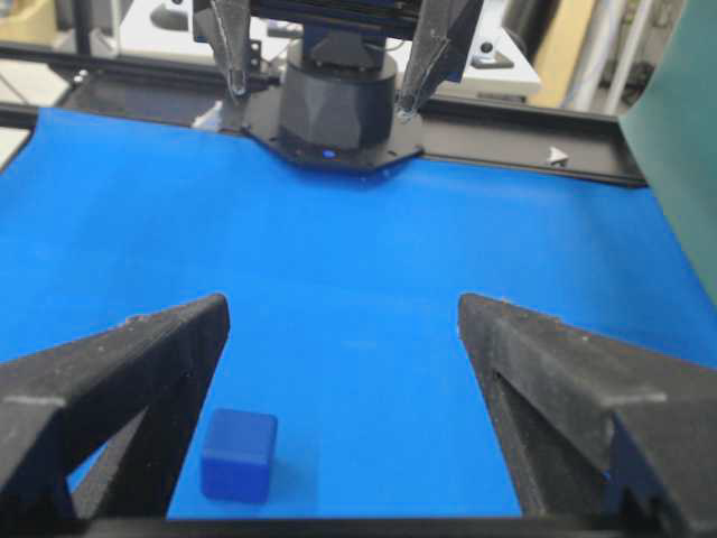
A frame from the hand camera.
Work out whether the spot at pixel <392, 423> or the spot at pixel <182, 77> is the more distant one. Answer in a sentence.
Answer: The spot at pixel <182, 77> is more distant.
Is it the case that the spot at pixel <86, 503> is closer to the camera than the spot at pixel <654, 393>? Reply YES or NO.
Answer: NO
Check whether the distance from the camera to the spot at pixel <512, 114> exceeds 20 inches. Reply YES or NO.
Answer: YES
